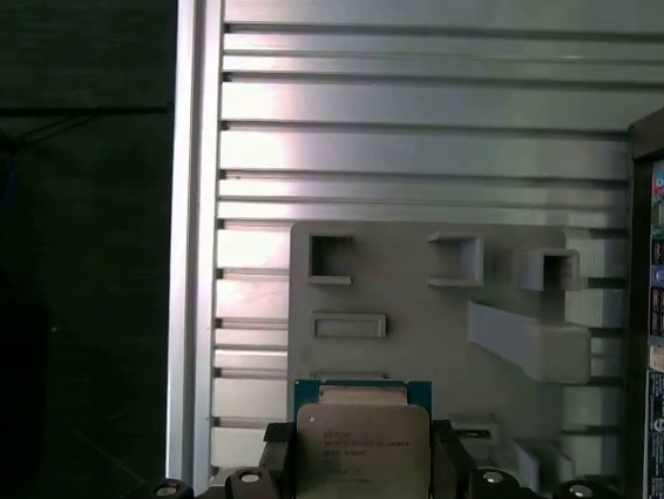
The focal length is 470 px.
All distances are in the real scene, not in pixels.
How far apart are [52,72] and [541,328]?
1.422 meters

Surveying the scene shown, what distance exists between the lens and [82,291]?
1.226 m

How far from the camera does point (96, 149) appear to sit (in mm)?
1238

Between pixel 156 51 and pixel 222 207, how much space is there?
106.3cm

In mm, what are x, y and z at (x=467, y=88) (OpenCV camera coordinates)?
(110, -130, 378)

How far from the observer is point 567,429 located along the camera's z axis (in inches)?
14.52

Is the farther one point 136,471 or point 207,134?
point 136,471

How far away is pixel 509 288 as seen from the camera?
36.6 centimetres

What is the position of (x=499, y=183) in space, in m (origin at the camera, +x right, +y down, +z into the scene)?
(0.135, -0.053, 0.376)

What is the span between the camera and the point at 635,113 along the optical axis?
0.375 meters

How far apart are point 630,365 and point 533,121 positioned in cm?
20.6

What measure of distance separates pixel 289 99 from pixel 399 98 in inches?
3.51

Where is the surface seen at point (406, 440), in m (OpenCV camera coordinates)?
(0.024, 0.061, 0.146)

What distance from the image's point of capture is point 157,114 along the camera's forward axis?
1235 millimetres

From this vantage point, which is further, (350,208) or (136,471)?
(136,471)

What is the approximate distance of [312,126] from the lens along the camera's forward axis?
0.379 metres

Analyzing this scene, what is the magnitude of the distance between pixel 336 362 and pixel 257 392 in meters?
0.069

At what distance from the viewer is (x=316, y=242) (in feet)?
1.161

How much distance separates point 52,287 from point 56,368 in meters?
0.215

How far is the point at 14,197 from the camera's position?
1239 mm
